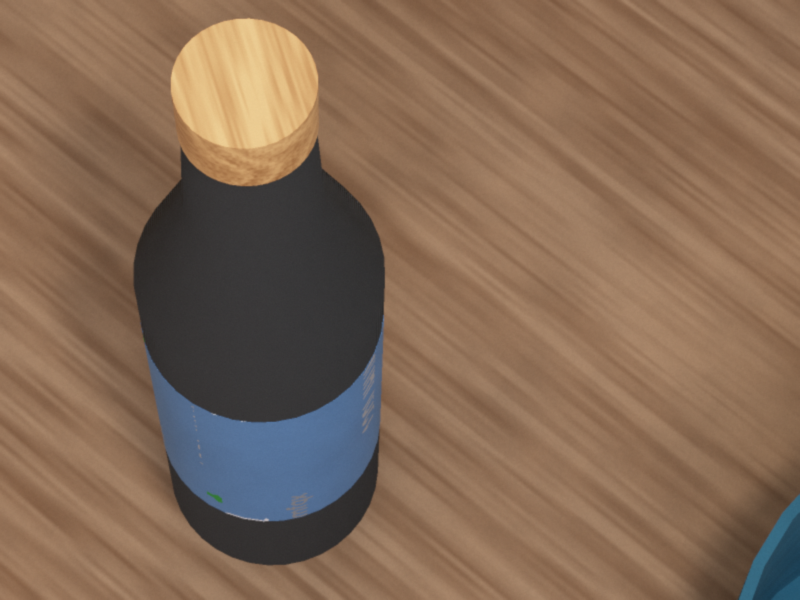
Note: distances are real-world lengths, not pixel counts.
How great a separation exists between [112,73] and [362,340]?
0.701 feet

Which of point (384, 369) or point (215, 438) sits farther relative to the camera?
point (384, 369)

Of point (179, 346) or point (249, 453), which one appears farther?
point (249, 453)

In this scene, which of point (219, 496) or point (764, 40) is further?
point (764, 40)

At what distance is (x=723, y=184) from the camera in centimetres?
75.0

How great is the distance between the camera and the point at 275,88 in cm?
49.8

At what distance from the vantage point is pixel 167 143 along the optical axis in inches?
29.59

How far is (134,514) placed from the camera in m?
0.70

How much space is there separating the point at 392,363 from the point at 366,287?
153 millimetres

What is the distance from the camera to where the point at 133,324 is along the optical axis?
72.7 cm

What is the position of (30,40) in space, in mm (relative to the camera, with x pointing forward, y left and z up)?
(765, 115, 81)

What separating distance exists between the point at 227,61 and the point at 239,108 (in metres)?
0.01

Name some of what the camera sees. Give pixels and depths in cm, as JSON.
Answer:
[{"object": "bottle", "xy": [261, 307], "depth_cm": 55.2}]

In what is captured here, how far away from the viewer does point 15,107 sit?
2.479 ft

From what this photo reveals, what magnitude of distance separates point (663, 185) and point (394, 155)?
83 millimetres

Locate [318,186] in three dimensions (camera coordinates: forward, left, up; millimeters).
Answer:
(533, 18, 25)

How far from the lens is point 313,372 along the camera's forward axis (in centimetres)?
57.3

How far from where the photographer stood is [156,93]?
0.76m
